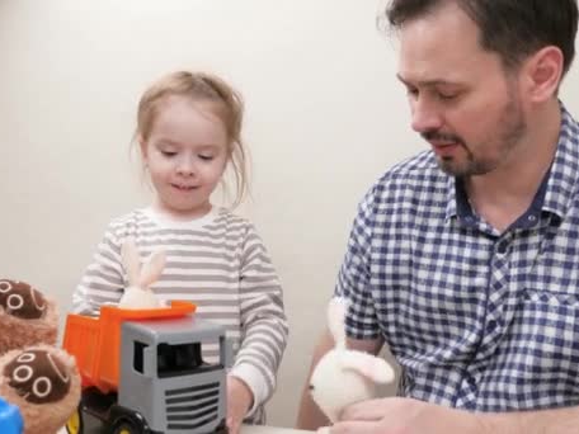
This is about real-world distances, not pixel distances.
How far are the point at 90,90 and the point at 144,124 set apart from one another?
31 centimetres

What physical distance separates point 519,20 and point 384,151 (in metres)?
0.38

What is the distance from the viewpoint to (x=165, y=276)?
105 cm

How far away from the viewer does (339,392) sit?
748mm

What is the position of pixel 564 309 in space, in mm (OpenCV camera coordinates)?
(315, 105, 879)

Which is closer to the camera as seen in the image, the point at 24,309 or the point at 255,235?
the point at 24,309

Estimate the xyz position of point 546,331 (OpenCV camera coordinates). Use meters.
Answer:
(0.29, 0.13, 0.88)

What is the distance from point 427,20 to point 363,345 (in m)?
0.46

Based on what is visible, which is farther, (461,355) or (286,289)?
(286,289)

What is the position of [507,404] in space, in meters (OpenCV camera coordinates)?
(0.25, 0.22, 0.89)

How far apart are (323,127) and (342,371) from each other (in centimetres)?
58

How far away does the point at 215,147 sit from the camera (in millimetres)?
1070

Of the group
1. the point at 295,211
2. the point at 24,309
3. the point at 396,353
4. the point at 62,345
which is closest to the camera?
the point at 24,309

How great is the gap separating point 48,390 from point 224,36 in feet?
2.78

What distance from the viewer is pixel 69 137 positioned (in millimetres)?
1364

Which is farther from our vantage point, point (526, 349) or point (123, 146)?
point (123, 146)

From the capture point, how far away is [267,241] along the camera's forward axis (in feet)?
4.24

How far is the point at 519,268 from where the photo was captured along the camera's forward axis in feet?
2.97

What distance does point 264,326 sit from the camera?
1.04m

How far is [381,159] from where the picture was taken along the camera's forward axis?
123 cm

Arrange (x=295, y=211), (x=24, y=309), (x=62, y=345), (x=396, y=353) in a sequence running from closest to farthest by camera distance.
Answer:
(x=24, y=309), (x=62, y=345), (x=396, y=353), (x=295, y=211)

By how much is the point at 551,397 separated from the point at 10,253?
1003mm

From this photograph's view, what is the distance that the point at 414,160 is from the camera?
1.05 m
